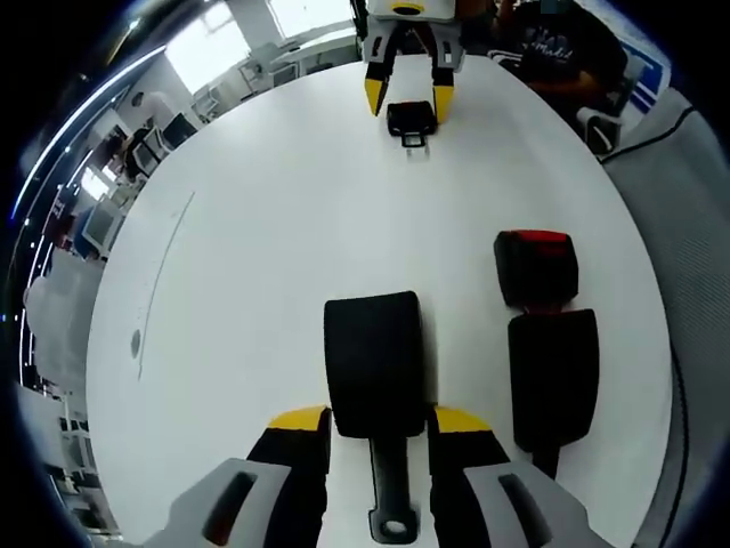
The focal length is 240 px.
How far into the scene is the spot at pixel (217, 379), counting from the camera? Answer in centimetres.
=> 16.0
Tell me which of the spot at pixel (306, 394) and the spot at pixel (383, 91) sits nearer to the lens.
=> spot at pixel (306, 394)
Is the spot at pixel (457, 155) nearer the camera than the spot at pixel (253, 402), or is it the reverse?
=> spot at pixel (253, 402)
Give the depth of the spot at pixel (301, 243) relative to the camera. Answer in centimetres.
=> 18.7
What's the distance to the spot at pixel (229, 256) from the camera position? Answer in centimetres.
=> 20.3
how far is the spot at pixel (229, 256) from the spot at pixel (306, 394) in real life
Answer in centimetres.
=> 15.1
